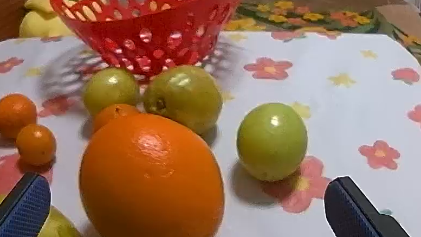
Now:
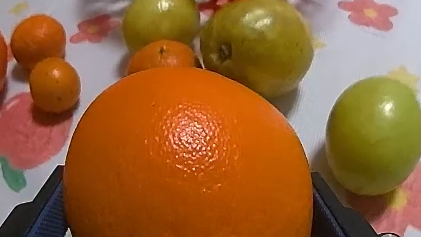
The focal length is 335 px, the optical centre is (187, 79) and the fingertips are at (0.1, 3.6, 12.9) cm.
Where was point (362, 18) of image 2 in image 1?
[263, 74]
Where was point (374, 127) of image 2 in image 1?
[267, 135]
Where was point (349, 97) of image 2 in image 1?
[247, 119]
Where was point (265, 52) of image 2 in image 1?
[187, 100]
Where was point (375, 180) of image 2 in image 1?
[274, 168]
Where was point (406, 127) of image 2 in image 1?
[290, 131]
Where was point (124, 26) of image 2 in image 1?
[84, 98]
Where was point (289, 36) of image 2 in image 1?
[202, 88]
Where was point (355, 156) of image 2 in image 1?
[256, 156]
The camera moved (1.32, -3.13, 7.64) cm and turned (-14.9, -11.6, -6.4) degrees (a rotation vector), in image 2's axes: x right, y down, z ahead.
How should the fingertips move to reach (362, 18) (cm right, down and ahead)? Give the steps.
In image 1: (263, 74)
Lens distortion: too large to triangulate
Depth: about 24.5 cm
Right of the camera: about 14.4 cm
Down from the camera: about -5.0 cm
From the fingertips = (right, down, depth) - fingertips = (14.4, -5.0, 24.5) - (0.1, 3.6, 12.9) = (14.3, -8.6, 11.6) cm
Between the fingers? no
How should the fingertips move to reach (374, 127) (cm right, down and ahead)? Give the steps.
In image 1: (267, 135)
Lens distortion: too large to triangulate
Depth: about 11.9 cm
Right of the camera: about 7.6 cm
Down from the camera: about 2.0 cm
From the fingertips = (right, down, depth) - fingertips = (7.6, 2.0, 11.9) - (0.1, 3.6, 12.9) = (7.5, -1.6, -1.0) cm
Between the fingers? no
